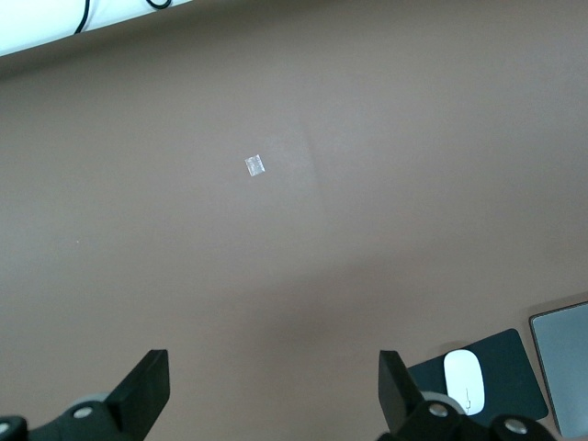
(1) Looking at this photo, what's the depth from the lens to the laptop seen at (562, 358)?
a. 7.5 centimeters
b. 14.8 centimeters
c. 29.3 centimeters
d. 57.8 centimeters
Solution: d
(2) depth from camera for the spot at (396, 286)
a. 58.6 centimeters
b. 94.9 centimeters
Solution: a
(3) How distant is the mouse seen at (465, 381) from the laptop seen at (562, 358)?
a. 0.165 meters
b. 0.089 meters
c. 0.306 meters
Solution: a
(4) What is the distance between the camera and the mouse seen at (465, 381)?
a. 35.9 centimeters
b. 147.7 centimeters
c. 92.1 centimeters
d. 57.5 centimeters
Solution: d
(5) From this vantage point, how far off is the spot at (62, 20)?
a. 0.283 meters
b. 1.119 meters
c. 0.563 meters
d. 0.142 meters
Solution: c
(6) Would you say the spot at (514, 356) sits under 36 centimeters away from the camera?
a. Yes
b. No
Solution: b
